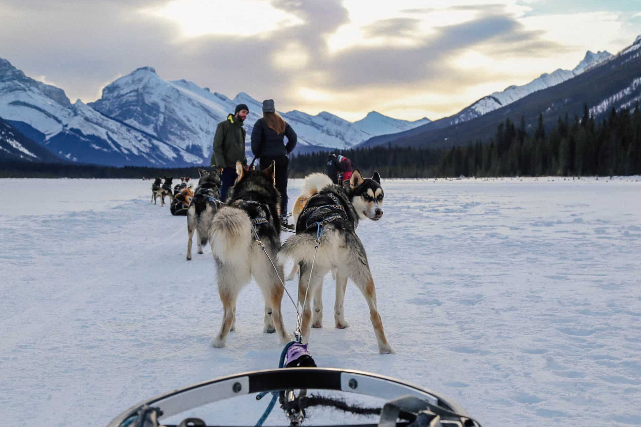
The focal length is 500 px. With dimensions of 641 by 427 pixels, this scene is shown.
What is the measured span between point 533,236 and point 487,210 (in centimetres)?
742

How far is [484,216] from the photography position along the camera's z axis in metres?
16.2

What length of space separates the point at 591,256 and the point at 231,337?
6.80m

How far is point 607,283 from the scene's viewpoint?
6.51 meters

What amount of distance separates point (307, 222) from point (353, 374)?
9.73ft

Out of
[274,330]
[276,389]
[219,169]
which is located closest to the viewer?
[276,389]

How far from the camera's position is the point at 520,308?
5.44 meters

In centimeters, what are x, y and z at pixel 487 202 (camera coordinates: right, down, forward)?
(787, -53, 2338)

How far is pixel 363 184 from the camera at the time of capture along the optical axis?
5.97m

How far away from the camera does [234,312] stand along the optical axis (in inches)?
175

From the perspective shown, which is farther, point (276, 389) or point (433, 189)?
point (433, 189)

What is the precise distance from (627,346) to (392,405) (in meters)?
3.74

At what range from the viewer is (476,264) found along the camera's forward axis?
27.0ft

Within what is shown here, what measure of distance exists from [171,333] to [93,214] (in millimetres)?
14105

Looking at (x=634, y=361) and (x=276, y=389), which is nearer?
(x=276, y=389)

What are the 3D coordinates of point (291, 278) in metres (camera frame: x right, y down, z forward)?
(-0.43, 0.96, 7.34)

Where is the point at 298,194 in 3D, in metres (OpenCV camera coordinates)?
(-1.33, -1.11, 29.57)

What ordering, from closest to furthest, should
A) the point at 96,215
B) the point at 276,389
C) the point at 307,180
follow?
the point at 276,389, the point at 307,180, the point at 96,215

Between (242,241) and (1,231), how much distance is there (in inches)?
420

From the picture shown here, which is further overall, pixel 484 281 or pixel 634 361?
pixel 484 281

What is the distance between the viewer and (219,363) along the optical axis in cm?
393

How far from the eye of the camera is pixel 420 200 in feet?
84.9

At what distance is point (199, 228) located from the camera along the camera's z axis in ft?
31.1
